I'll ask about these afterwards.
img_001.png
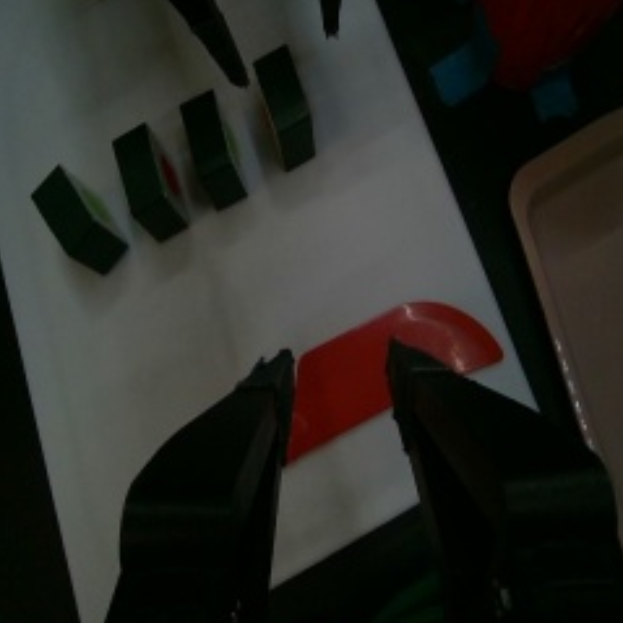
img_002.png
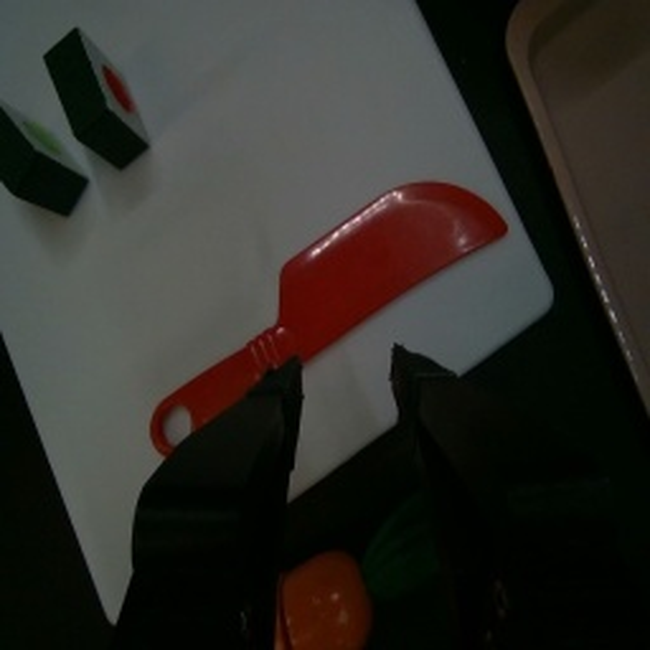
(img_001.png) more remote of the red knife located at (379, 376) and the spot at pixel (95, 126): The spot at pixel (95, 126)
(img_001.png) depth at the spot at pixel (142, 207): 21.6 centimeters
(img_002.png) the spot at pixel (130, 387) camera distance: 21.1 centimeters
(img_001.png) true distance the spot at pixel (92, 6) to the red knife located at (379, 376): 26.6 centimeters
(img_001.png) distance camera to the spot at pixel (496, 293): 22.6 centimeters
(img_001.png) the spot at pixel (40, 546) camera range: 23.0 centimeters
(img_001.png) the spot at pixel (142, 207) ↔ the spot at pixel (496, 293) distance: 19.5 centimeters
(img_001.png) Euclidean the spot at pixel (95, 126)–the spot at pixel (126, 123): 2.1 centimeters
